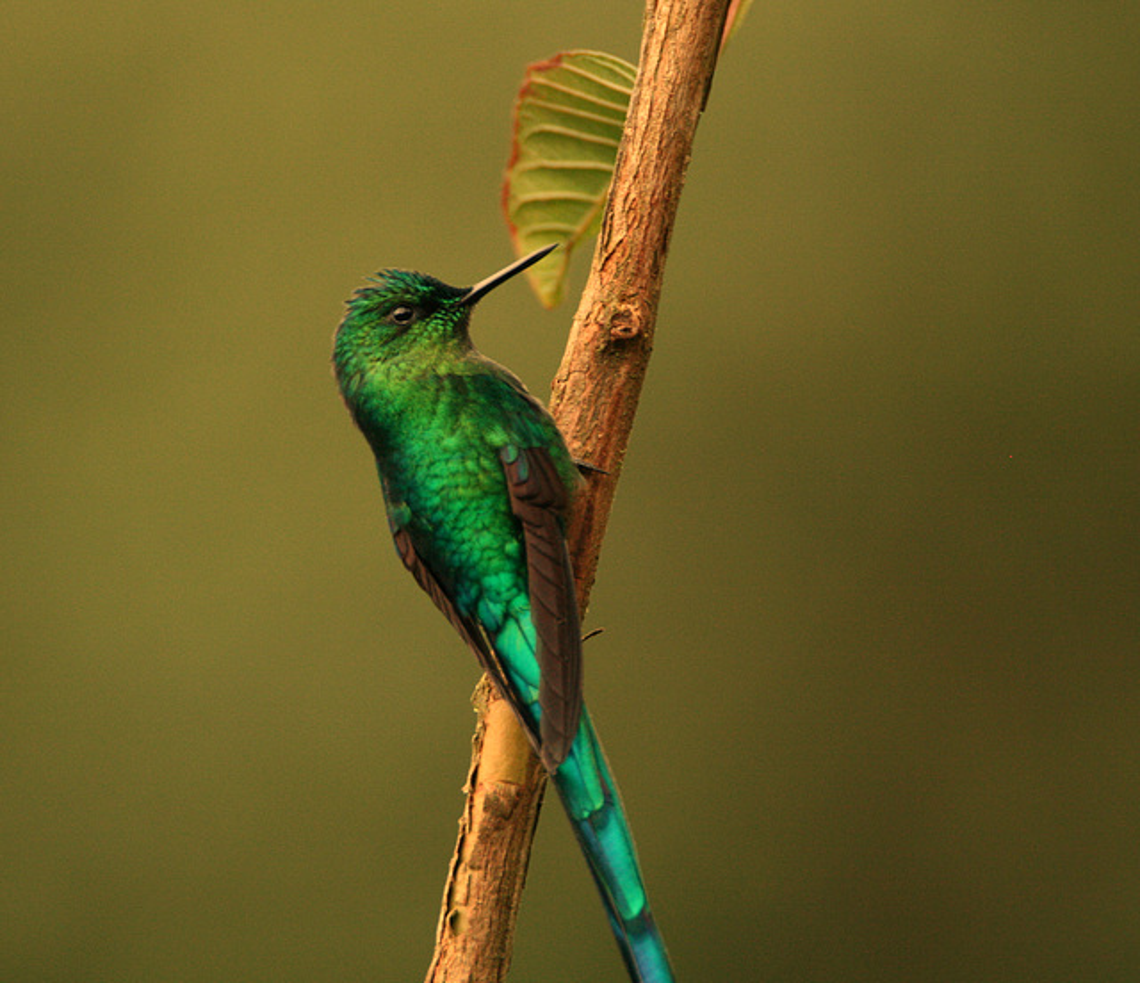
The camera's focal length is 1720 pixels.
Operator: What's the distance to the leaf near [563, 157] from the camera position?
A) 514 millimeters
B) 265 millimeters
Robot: B)
